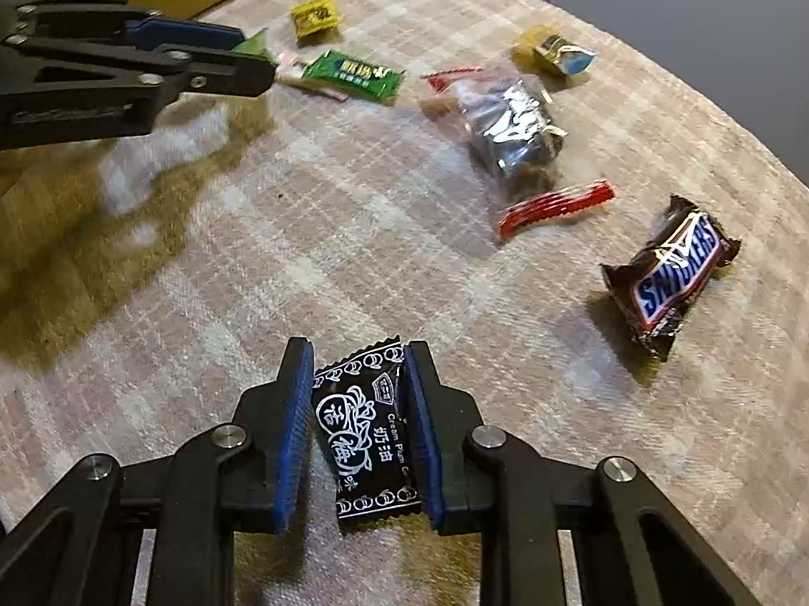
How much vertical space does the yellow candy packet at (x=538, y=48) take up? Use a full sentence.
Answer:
In this pose, the height of the yellow candy packet at (x=538, y=48) is 0.7 inches.
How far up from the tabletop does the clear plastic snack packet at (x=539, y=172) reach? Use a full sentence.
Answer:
The clear plastic snack packet at (x=539, y=172) rises 1.1 inches from the tabletop.
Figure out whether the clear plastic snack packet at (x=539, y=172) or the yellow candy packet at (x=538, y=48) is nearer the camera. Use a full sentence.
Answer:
Of the yellow candy packet at (x=538, y=48) and the clear plastic snack packet at (x=539, y=172), the camera is closer to the clear plastic snack packet.
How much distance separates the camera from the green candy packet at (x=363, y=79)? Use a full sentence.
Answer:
Along the camera's viewing axis, the green candy packet at (x=363, y=79) is 7.9 inches out.
